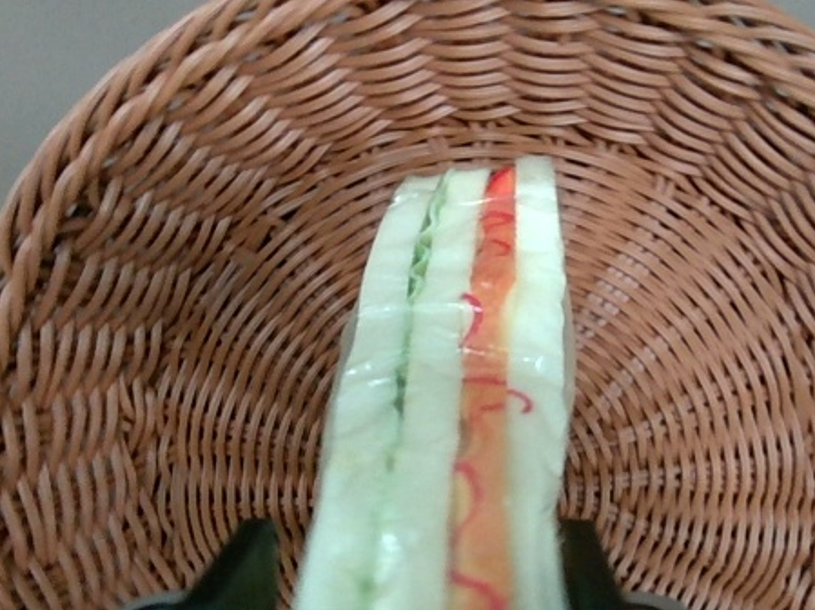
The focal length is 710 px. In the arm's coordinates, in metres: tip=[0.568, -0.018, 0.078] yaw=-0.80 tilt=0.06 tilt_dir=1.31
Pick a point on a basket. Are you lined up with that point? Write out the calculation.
Basket: pixel (806, 452)
Going straight down, the gripper lands at: (422, 547)
Gap right in the picture ~ 0.118 m
Gap up in the picture ~ 0.001 m
Picture right, in the arm's axes = (cos(yaw), sin(yaw)) = (cos(-0.80), sin(-0.80)) = (0.697, -0.717)
Picture up, in the arm's axes = (-sin(yaw), cos(yaw)) = (0.717, 0.697)
Move = gap right * picture right + gap up * picture up = 0.118 * (0.697, -0.717) + 0.001 * (0.717, 0.697) = (0.083, -0.084) m
New position = tip + move = (0.568, -0.018) + (0.083, -0.084) = (0.651, -0.102) m
Distance to move = sqrt(0.083**2 + (-0.084)**2) = 0.118 m
Lined up (within 0.02 m)? 0.118 >= 0.02, so no
